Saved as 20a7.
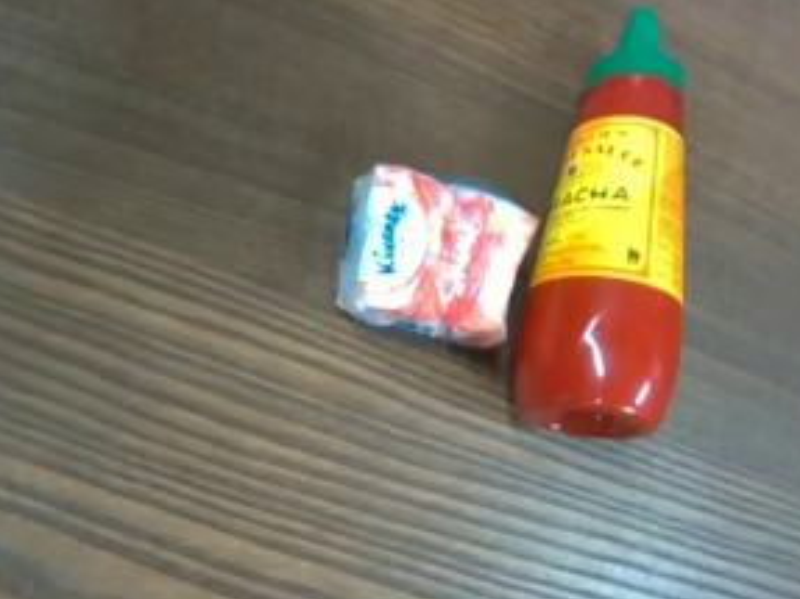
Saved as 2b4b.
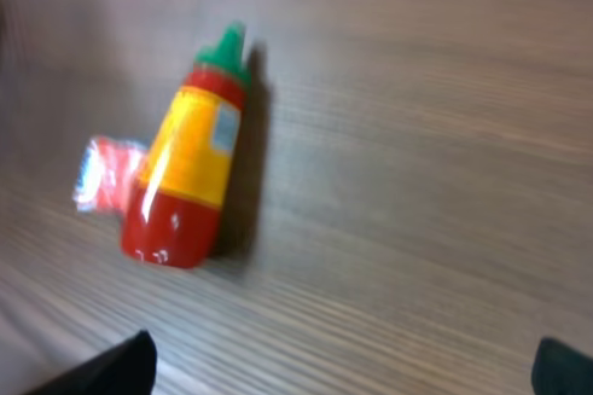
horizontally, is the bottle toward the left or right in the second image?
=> left
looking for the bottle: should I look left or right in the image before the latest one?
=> right
